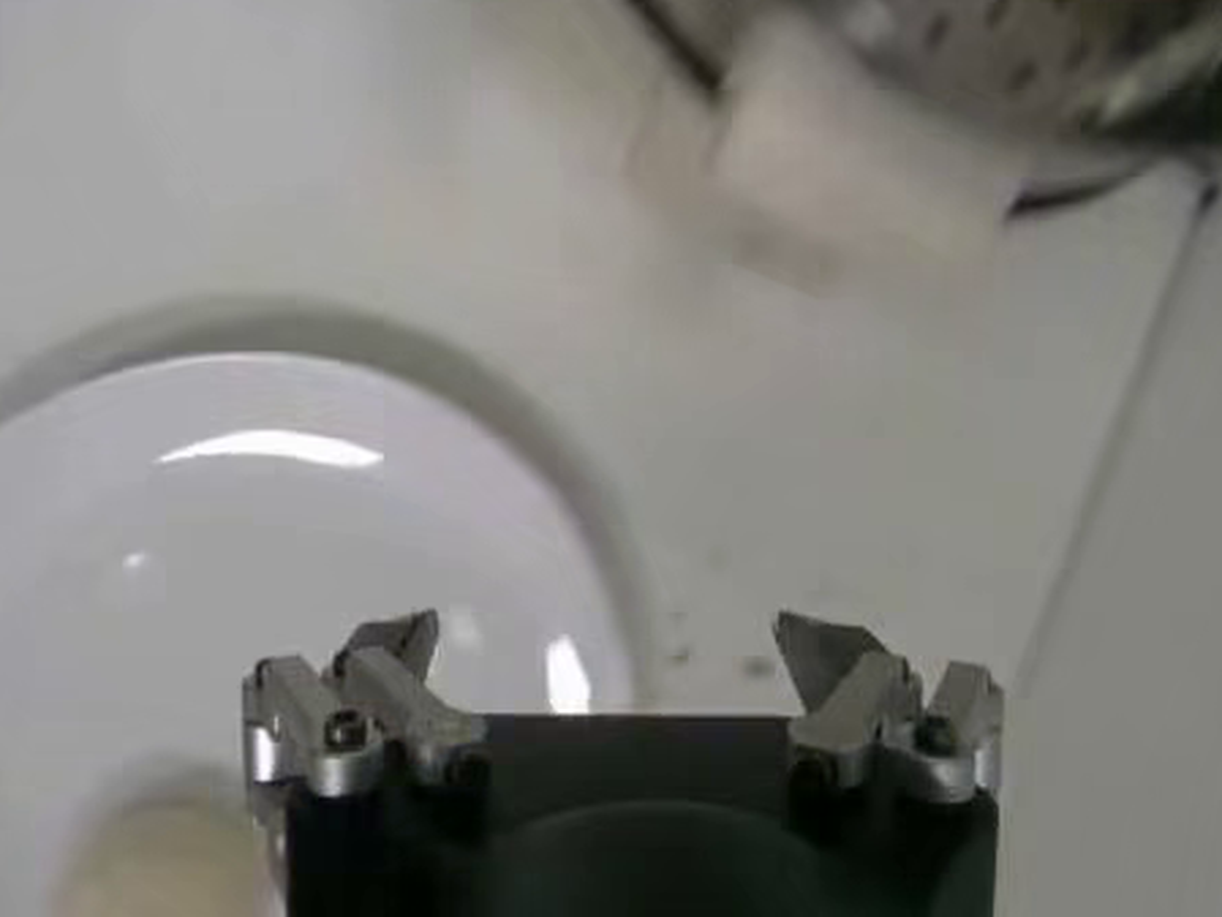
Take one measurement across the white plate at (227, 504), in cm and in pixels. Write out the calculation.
Actual size ≈ 17.8 cm
Edges: (86, 384), (228, 784)
Apparent size = √((228 − 86)² + (784 − 384)²) = 424 px
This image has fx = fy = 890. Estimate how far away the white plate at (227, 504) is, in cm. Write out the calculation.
Distance = focal length × actual size ÷ apparent size = 890 × 17.8 ÷ 424 = 37.4 cm
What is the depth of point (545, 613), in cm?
40.0
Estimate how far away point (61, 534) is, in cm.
35.5
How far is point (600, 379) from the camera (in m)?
0.42
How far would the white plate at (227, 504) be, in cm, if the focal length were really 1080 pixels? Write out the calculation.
Distance = focal length × actual size ÷ apparent size = 1080 × 17.8 ÷ 424 = 45.3 cm
